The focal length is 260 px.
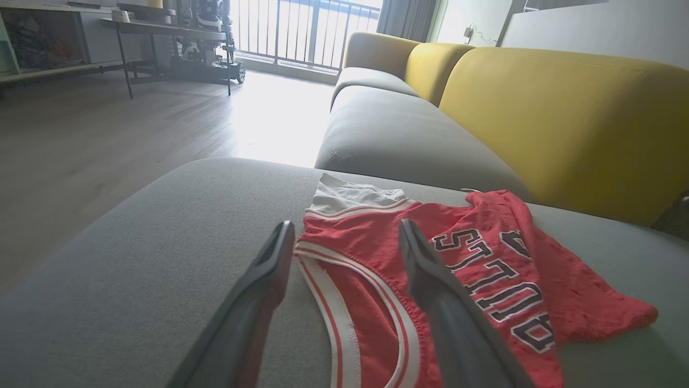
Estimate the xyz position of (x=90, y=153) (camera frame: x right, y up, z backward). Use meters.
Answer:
(-1.106, 0.228, -1.095)

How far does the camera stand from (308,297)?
23.4 centimetres

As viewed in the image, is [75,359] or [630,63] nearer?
[75,359]

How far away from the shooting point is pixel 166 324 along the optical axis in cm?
19.7

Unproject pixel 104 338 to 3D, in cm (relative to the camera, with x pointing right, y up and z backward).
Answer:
(-17.5, -9.7, -18.2)

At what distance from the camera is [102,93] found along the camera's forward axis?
1774 millimetres

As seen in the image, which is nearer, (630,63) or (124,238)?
(124,238)

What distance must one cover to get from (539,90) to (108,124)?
1.960 meters

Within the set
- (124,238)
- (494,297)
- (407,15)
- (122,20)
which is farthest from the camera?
(407,15)

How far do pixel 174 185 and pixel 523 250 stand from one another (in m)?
0.452

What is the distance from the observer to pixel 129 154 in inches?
45.36

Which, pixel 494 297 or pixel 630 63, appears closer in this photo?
pixel 494 297

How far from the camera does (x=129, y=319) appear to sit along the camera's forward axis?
19.6 centimetres

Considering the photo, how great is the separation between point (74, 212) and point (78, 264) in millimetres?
823

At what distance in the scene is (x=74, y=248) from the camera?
0.256 metres

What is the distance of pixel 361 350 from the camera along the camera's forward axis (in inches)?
7.96

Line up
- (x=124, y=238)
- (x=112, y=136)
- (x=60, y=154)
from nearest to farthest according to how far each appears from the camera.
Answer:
1. (x=124, y=238)
2. (x=60, y=154)
3. (x=112, y=136)

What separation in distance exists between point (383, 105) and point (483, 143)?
16.91 inches

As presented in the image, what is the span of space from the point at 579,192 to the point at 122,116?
6.951 feet

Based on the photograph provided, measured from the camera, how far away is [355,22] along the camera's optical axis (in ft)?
11.161

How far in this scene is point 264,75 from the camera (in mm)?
3360

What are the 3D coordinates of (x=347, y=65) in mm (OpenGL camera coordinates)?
(23, 1441, -2687)

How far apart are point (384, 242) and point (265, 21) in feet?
13.596
